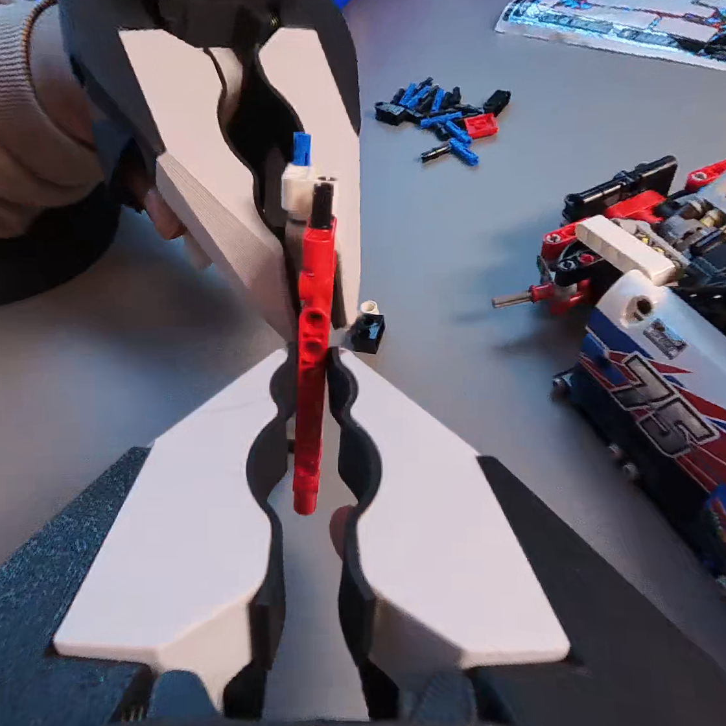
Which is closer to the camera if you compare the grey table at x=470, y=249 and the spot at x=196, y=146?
the spot at x=196, y=146
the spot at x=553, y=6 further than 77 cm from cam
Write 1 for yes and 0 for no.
0
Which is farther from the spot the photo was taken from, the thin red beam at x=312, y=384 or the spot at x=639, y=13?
the spot at x=639, y=13
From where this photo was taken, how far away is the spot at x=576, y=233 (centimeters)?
20.4 cm
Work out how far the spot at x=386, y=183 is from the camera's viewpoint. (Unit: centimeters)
30.5 cm
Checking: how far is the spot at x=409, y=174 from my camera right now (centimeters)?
30.7 cm
